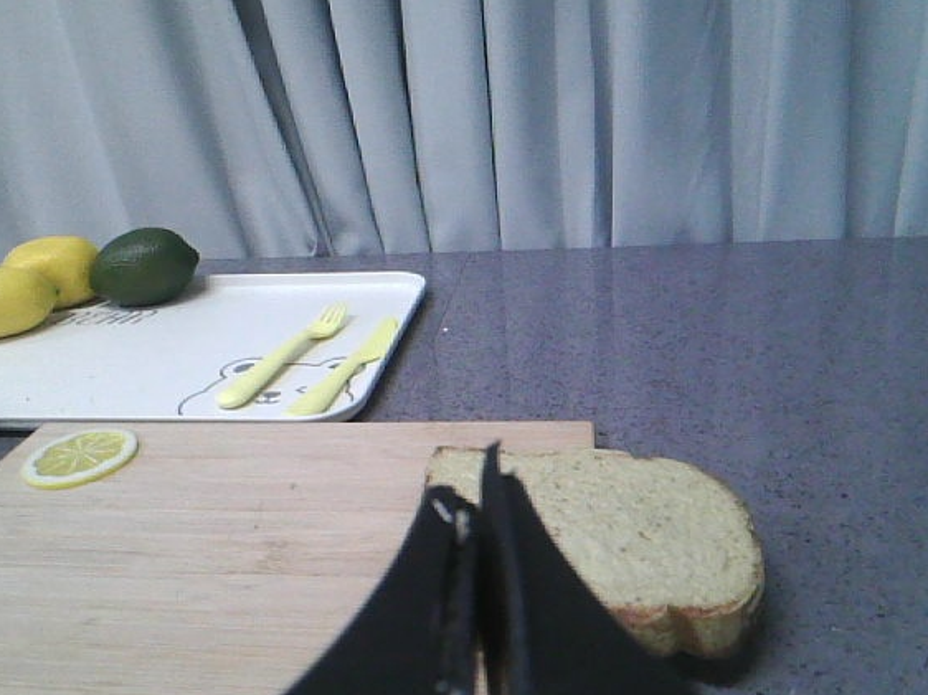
<question>For the fingers to point straight at the wooden cutting board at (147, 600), how much horizontal and vertical travel is needed?</question>
<answer>5.3 inches left; 6.2 inches down</answer>
<question>With 4.3 inches more along my pointing direction, would I still be short of the bread?</question>
<answer>Yep</answer>
<question>What depth does the camera see the wooden cutting board at?</question>
<answer>13.5 inches</answer>
<question>Exercise: find the lateral displacement from the fingertips to the bread.</question>
<answer>2.9 inches right</answer>
